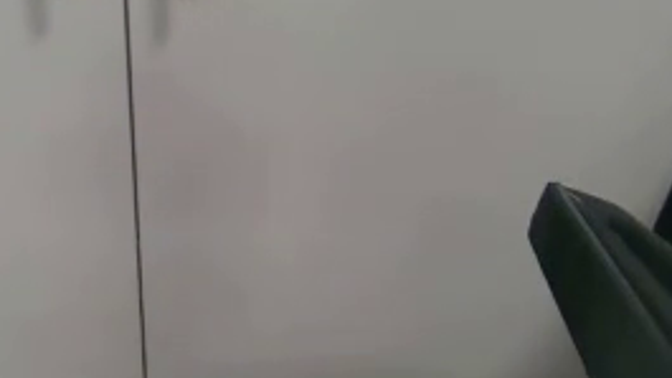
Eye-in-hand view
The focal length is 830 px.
what is distance between the spot at x=155, y=161 and the spot at x=216, y=262
Answer in m. A rough figure will do. 0.12 m
What's the front-to-back distance from the spot at x=115, y=143 to the spot at x=422, y=249, relative to the camera? Answer in m. A rough figure will do. 0.10 m
does the spot at x=155, y=161 sit further than 0.4 m away from the lens yes
Determine whether the spot at x=282, y=341 is positioned farther from the camera than the spot at x=1, y=107. yes
At what distance from the camera does the spot at x=216, y=262 appear? Answer in m. A rough figure will do. 0.70 m
Check whether the distance from the camera to the spot at x=389, y=84 is below 1 m. yes
